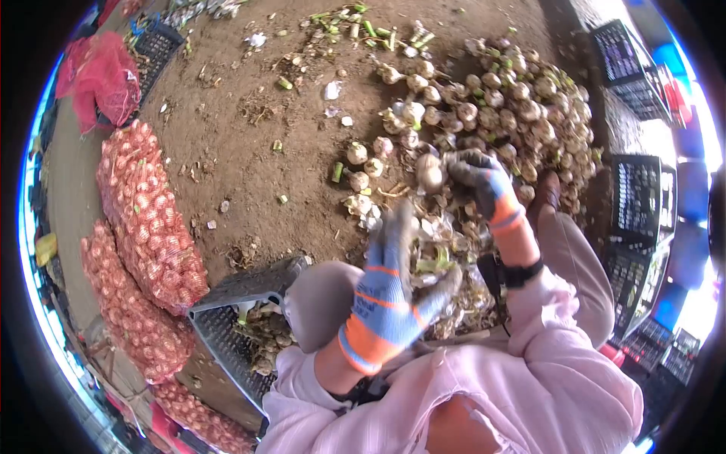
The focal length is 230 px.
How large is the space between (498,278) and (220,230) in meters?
0.719

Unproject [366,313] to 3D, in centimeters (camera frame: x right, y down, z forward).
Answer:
(-0.7, 8.0, 20.0)

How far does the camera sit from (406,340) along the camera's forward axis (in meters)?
0.190

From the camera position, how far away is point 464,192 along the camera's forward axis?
31.5cm

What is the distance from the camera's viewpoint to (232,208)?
589mm

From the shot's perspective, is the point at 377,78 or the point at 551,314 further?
the point at 377,78

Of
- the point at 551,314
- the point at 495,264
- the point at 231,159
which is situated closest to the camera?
the point at 551,314

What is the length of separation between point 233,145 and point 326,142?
10.71 inches

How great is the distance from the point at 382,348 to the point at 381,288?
57 millimetres

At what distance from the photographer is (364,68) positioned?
1.748 ft

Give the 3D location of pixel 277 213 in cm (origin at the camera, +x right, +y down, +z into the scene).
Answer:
(-26.2, -3.3, 59.3)

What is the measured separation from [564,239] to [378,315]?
0.493 m

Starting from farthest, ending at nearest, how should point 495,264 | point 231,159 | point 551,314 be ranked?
point 231,159 → point 495,264 → point 551,314

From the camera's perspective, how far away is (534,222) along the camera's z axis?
588 millimetres

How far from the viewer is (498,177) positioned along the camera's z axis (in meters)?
0.265

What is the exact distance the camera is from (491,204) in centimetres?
27.9

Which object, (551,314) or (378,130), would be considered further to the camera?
(378,130)

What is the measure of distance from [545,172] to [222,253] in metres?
1.032

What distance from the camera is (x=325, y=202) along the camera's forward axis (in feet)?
1.925

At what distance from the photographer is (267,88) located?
519 millimetres

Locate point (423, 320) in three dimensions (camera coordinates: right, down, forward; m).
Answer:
(0.044, 0.084, 0.190)

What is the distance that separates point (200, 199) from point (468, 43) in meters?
0.937

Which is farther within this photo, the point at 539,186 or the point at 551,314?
the point at 539,186
